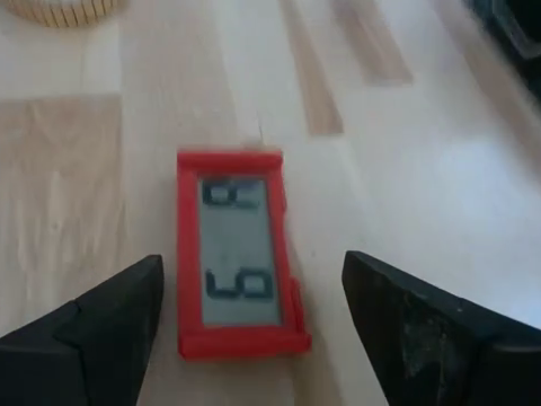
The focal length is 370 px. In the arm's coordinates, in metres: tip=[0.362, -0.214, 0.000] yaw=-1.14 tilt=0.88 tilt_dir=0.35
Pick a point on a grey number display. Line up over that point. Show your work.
Grey number display: pixel (239, 268)
Spot straight below the gripper: (258, 270)
Gap right in the picture ≈ -0.006 m
Gap up in the picture ≈ -0.001 m
Picture right, in the arm's axes = (cos(yaw), sin(yaw)) = (cos(-1.14), sin(-1.14)) = (0.418, -0.909)
Picture up, in the arm's axes = (-sin(yaw), cos(yaw)) = (0.909, 0.418)
Move = gap right × picture right + gap up × picture up = -0.006 × (0.418, -0.909) + (-0.001) × (0.909, 0.418) = (-0.003, 0.005) m
Target = tip + move = (0.362, -0.214) + (-0.003, 0.005) = (0.359, -0.209) m
Distance to move = √((-0.003)² + 0.005²) = 0.006 m
Lined up already (within 0.02 m)? 0.006 < 0.02, so yes
